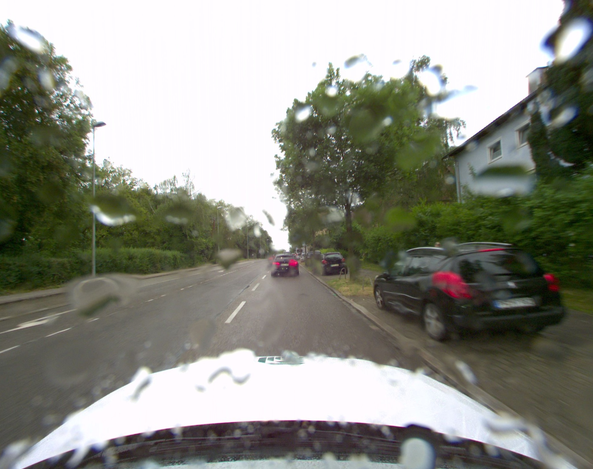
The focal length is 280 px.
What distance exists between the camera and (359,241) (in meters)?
25.8

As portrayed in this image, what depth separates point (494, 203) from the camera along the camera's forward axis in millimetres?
9478

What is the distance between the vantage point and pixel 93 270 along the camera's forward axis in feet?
61.3

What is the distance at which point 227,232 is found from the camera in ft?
257

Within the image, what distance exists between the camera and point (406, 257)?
20.0 ft

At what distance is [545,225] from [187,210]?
34.8 metres

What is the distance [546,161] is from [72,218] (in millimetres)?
23996

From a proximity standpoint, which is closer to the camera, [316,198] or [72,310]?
[72,310]

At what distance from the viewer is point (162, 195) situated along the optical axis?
40.0m

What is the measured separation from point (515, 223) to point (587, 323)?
3712 mm

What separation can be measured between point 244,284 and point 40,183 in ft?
35.0

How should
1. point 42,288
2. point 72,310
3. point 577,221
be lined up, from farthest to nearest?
point 42,288, point 72,310, point 577,221

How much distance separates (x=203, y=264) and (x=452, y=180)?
117ft

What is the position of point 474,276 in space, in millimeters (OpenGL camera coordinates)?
(2561, -607, -4212)

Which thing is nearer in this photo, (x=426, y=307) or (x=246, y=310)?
(x=426, y=307)

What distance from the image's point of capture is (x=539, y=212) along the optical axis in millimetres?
7623

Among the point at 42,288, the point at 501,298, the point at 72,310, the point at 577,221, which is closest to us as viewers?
the point at 501,298

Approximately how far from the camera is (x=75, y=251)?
18.3 metres

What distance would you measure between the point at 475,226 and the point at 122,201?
43767 millimetres

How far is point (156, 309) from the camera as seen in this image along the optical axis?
7.60 metres

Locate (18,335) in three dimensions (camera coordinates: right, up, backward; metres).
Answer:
(-5.64, -2.01, -5.17)

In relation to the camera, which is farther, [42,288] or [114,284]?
[114,284]

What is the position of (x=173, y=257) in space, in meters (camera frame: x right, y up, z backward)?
(-14.82, -2.72, -32.51)
